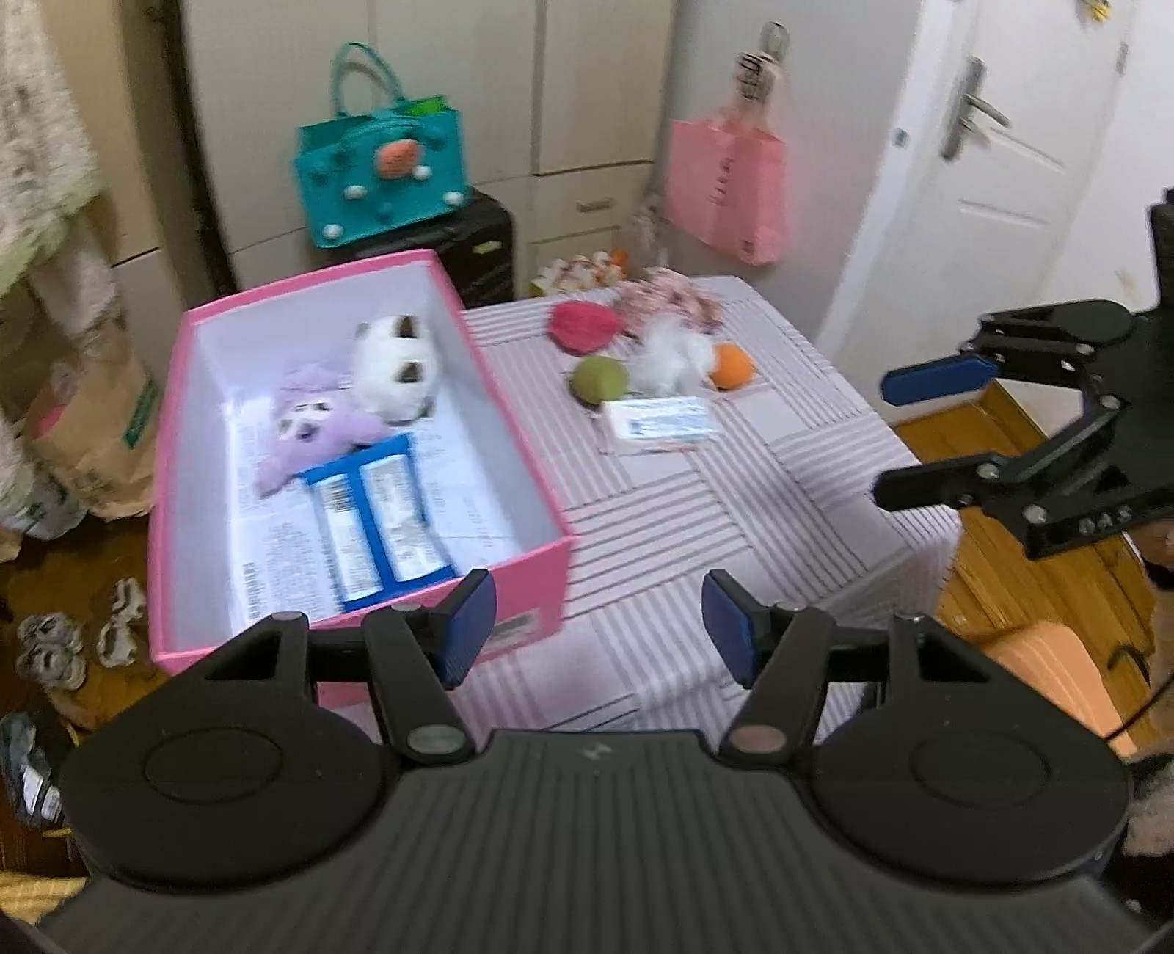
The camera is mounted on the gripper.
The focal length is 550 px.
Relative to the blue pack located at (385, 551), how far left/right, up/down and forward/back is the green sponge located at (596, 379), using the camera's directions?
Right 13.0 cm, then up 11.8 cm, then forward 11.0 cm
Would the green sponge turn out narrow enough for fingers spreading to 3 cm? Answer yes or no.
No
